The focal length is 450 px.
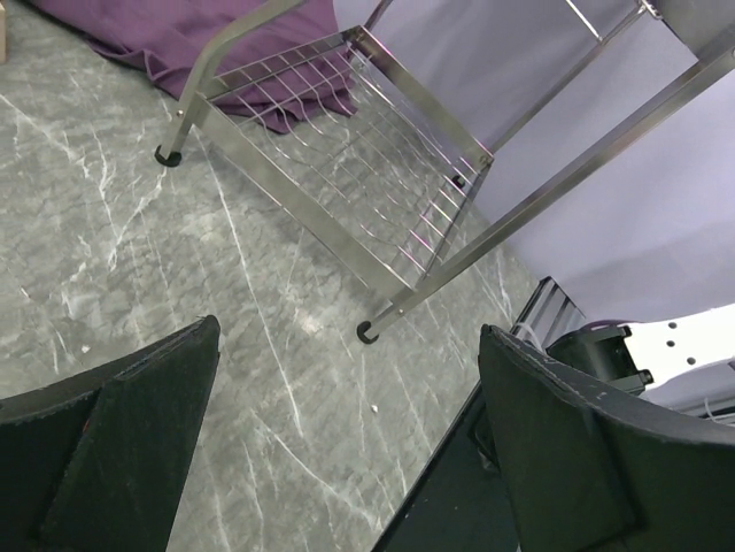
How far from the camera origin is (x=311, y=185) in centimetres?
52.9

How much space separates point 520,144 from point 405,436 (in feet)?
1.605

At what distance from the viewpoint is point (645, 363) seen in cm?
41.6

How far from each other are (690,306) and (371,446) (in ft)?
1.840

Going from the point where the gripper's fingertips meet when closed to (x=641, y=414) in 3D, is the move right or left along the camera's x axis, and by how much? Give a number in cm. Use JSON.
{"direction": "right", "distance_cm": 5.3}

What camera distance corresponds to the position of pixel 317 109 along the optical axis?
0.594m

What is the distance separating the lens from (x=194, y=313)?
369 mm

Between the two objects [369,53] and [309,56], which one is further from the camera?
[369,53]

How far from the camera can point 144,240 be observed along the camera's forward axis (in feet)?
1.226

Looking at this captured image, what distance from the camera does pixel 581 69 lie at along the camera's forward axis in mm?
608

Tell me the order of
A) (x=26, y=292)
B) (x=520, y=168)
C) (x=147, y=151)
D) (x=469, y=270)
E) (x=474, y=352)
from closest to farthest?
(x=26, y=292) < (x=147, y=151) < (x=474, y=352) < (x=469, y=270) < (x=520, y=168)

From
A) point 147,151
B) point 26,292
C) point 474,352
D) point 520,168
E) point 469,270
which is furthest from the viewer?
point 520,168

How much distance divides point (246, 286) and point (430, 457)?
0.239 meters

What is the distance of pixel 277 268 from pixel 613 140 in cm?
30.0

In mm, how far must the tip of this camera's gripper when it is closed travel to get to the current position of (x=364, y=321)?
321

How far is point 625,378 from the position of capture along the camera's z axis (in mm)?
414

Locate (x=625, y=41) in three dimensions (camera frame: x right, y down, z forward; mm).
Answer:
(336, -307, 576)

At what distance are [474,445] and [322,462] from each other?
18.4 centimetres

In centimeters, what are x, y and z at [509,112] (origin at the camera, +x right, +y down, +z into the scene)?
(21.8, -25.4, 68.1)

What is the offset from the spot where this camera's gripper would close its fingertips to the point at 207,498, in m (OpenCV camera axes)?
(-0.103, 0.133, 0.158)

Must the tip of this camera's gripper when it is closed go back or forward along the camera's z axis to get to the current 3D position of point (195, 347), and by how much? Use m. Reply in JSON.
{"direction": "back", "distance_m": 0.019}

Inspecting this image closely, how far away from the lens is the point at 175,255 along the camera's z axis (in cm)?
38.4

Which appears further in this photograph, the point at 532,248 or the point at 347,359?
the point at 532,248

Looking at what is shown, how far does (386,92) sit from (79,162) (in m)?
0.468

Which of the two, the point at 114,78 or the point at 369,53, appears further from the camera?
the point at 369,53

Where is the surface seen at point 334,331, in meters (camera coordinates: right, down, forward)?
(-0.031, 0.052, 0.442)

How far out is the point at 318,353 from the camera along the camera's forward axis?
419mm
